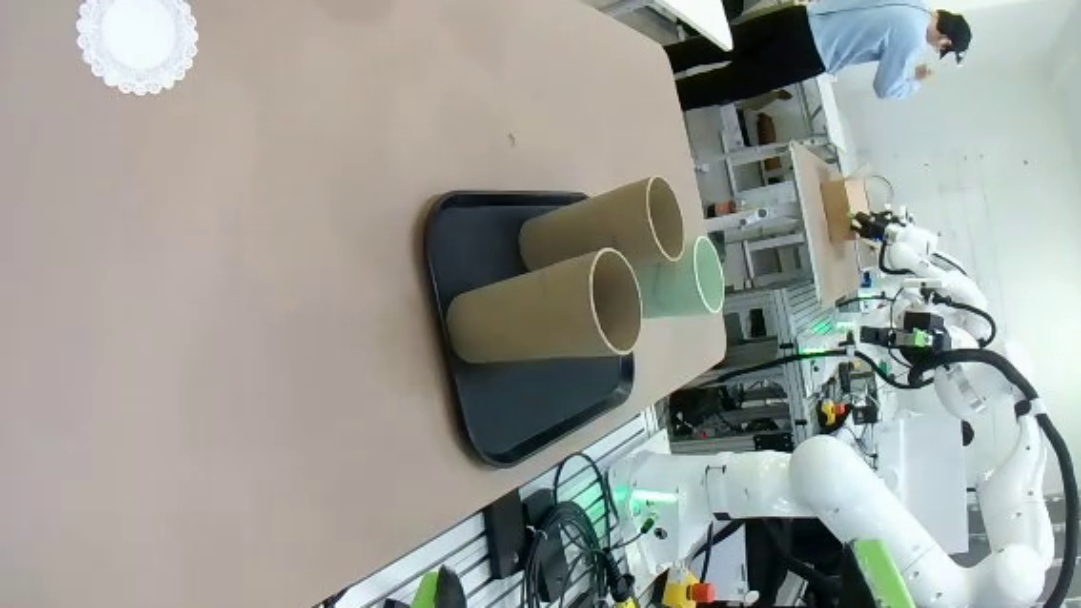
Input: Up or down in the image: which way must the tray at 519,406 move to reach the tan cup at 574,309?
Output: Up
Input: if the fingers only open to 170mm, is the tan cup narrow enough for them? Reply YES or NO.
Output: YES
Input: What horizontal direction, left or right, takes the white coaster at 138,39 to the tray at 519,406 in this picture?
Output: Right
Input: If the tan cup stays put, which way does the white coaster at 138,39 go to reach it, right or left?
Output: Right
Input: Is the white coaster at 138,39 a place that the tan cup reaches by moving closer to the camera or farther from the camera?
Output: Closer
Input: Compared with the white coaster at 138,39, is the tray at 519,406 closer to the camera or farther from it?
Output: Farther
